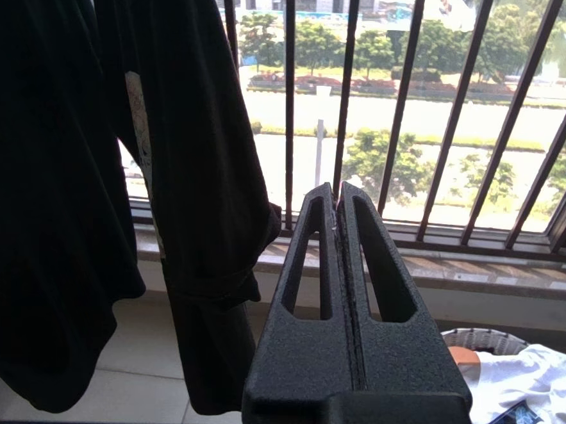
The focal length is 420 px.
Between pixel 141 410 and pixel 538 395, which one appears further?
pixel 141 410

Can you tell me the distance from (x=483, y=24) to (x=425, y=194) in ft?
1.470

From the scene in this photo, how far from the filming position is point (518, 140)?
3.287 feet

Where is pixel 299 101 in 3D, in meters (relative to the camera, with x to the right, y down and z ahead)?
(0.040, -0.273, 1.035)

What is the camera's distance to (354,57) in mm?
942

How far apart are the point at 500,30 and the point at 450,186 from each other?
40.6 centimetres

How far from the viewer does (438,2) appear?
0.840 meters

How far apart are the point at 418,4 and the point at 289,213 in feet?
2.043

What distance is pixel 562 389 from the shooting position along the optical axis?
2.699ft

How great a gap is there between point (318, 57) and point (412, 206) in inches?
19.50

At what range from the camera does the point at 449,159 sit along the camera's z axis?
3.490 feet

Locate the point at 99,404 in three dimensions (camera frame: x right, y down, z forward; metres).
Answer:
(-0.504, 0.529, 1.161)

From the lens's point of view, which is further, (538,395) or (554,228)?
(554,228)

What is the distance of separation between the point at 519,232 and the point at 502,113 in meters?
0.405

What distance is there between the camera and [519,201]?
1.117 metres

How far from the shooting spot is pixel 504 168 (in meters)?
1.053

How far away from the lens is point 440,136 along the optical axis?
1.026 m

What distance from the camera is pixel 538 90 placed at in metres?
0.920

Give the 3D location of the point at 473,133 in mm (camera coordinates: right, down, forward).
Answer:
(463, -192, 1005)

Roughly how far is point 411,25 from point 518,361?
2.481 ft

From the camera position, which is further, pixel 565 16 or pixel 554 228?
pixel 554 228
